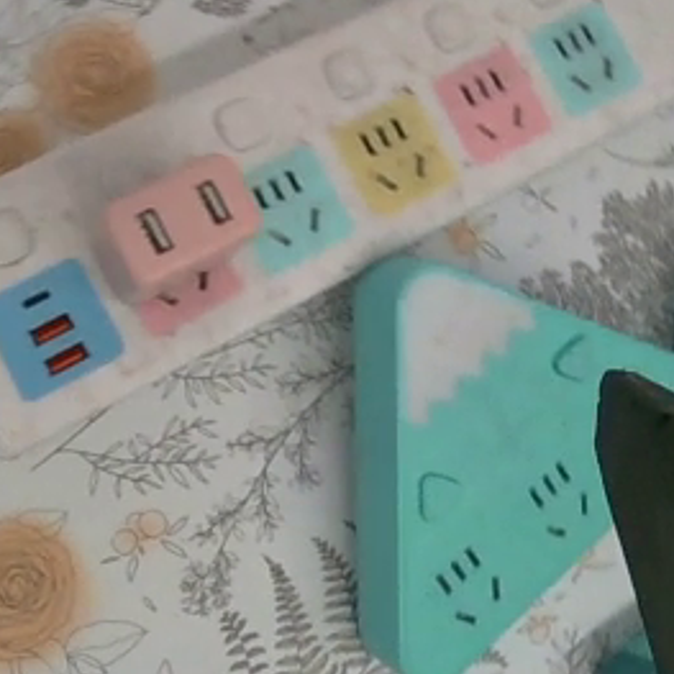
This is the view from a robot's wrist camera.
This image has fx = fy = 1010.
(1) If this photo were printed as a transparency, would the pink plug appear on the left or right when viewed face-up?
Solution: Left.
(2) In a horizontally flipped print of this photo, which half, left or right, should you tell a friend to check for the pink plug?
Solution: Right.
